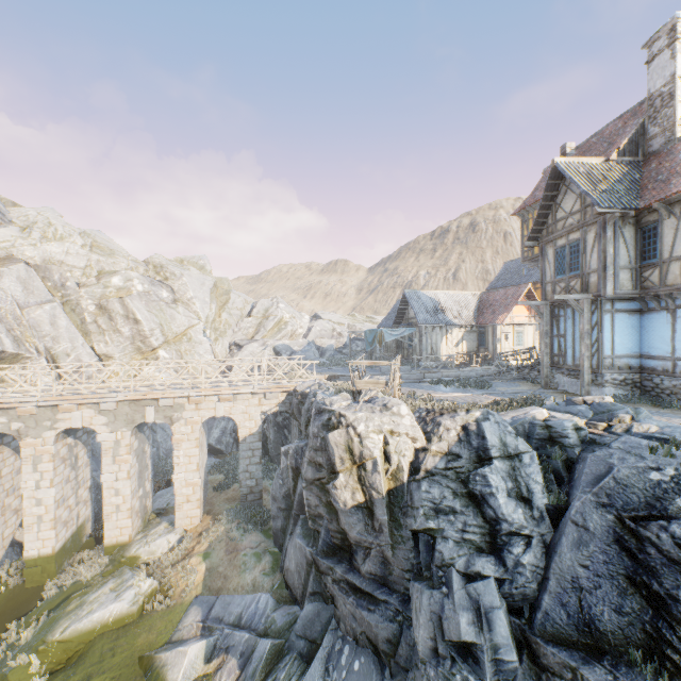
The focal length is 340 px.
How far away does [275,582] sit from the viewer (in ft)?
42.3

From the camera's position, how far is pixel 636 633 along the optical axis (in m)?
6.11

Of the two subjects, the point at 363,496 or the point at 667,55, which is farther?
the point at 667,55

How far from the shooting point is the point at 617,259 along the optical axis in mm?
12609

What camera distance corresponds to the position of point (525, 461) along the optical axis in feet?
28.3

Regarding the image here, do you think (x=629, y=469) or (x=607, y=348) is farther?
(x=607, y=348)

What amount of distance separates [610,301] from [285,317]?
31529 millimetres

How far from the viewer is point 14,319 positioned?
23.2 metres

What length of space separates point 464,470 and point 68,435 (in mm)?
18085

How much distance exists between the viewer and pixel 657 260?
1192 centimetres

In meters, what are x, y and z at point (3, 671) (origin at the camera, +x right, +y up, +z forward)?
(-10.22, -10.06, 10.34)

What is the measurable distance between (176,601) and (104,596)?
257 centimetres

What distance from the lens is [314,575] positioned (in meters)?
10.7

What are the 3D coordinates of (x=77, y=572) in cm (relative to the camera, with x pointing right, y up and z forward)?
(-1167, -1030, 1509)

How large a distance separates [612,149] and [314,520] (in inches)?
758

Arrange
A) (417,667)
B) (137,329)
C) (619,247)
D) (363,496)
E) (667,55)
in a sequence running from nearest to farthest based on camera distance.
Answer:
(417,667), (363,496), (619,247), (667,55), (137,329)

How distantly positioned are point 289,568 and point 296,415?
6.29m

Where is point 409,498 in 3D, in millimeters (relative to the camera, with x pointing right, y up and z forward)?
(1756, -4042, 8711)

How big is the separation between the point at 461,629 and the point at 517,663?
3.91ft

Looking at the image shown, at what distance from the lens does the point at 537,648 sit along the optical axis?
6602 mm

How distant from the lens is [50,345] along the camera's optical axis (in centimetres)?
2466

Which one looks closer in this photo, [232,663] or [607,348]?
[232,663]

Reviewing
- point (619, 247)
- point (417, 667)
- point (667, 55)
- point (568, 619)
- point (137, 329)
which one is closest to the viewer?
point (568, 619)
